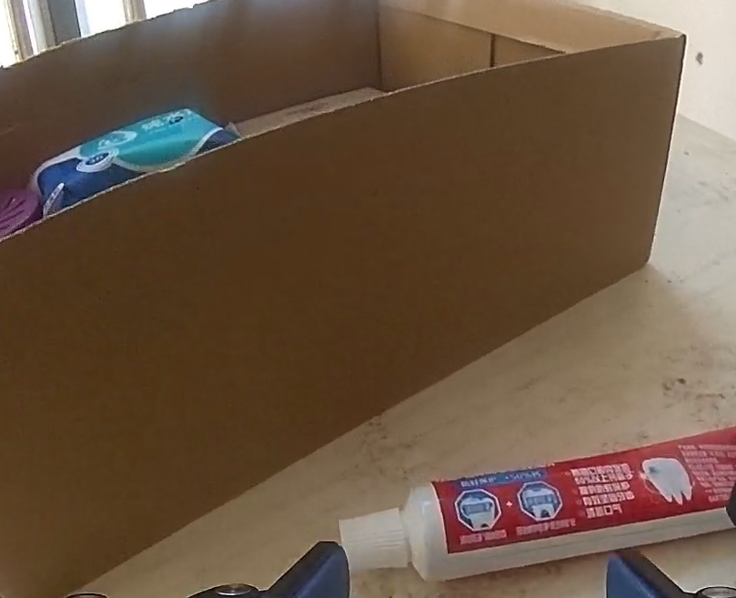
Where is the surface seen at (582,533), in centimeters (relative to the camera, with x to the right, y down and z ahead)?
(5.1, 5.7, 15.5)

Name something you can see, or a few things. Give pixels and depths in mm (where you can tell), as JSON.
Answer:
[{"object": "blue-and-teal packet", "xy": [141, 150], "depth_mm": 277}, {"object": "cardboard box", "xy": [258, 310]}]

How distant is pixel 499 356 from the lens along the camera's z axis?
0.752 feet

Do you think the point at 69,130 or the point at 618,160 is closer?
the point at 618,160

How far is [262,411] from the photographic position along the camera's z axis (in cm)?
18.5

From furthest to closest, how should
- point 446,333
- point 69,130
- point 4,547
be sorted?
point 69,130 → point 446,333 → point 4,547

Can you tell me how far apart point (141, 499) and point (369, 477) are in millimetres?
64

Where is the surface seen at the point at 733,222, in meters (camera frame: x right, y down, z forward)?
(0.167, -0.040, 0.290)

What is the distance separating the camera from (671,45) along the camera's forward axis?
21.1 cm

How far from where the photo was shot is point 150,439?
16.7cm

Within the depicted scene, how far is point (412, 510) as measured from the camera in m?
0.162

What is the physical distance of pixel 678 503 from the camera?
0.159 meters

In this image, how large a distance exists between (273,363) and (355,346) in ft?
0.086

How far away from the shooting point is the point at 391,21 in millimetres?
382

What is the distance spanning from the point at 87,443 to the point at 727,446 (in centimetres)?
17.1

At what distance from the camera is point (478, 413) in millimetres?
207

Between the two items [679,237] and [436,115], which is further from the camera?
[679,237]

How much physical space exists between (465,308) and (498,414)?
35mm
